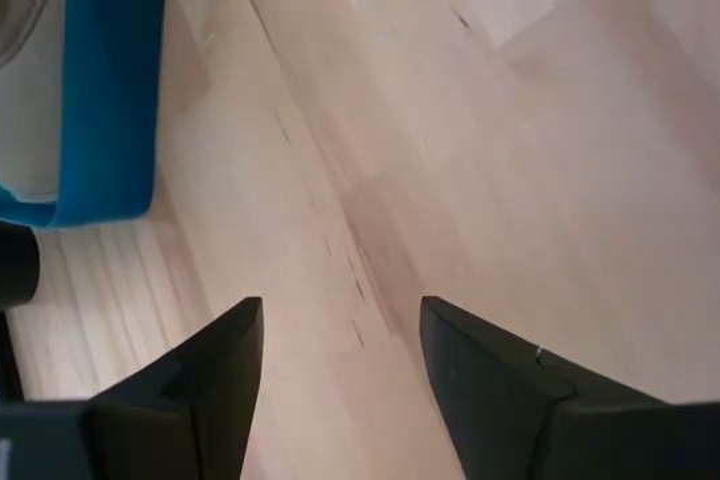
**Question:** Tell me whether the blue bin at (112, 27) is left or right of the end effector.
**Answer:** left

**Question:** How far away along the pointing direction is the blue bin from the gripper fingertips? I need it in centimeters. Leave out the unit.
**Answer:** 19.7

